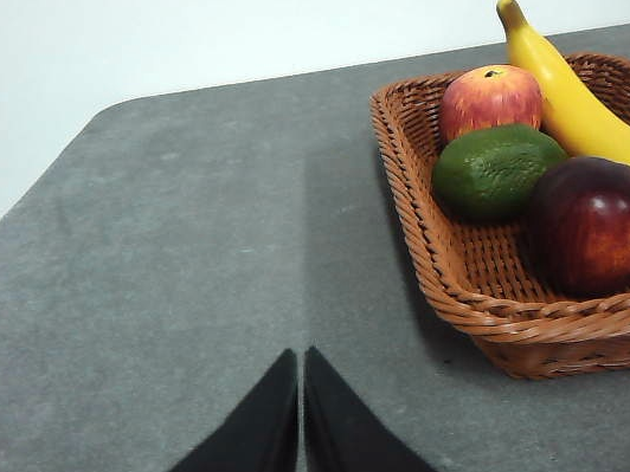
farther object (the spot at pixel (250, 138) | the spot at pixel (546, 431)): The spot at pixel (250, 138).
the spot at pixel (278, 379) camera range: 4.1in.
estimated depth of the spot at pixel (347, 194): 16.6in.
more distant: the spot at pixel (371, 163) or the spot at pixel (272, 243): The spot at pixel (371, 163).
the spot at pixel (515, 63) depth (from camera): 15.3in.
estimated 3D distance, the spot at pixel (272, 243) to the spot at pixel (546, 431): 8.2in.
